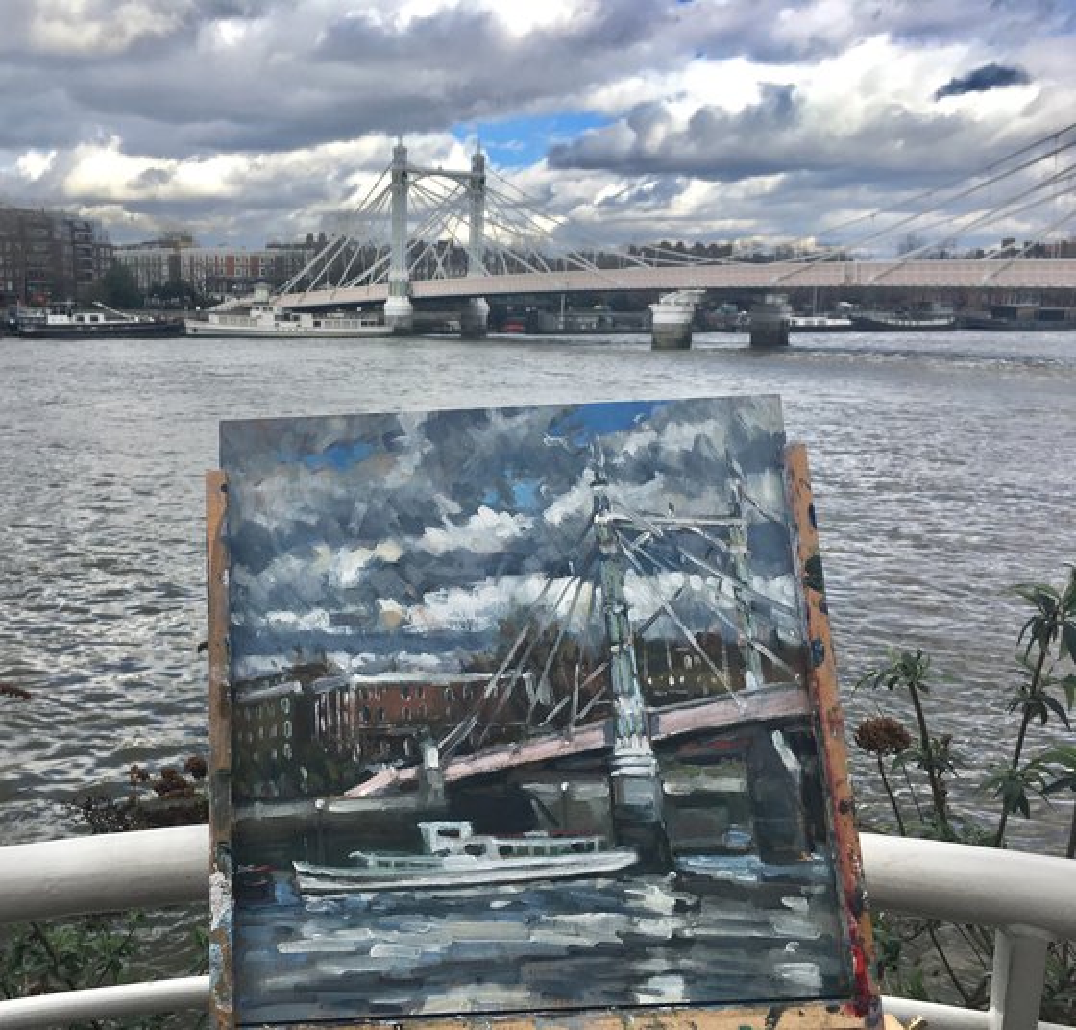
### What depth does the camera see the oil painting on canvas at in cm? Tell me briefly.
About 105.0 centimetres from the camera.

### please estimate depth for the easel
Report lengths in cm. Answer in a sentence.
The depth is 98.9 centimetres.

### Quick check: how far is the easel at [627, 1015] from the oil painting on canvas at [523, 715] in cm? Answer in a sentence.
That's roughly 16.3 centimetres.

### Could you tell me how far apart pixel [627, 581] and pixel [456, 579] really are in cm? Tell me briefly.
Around 9.3 centimetres.

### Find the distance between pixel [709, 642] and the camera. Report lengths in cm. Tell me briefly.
Close to 107.0 centimetres.

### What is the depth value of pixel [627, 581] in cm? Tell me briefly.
Around 108.0 centimetres.

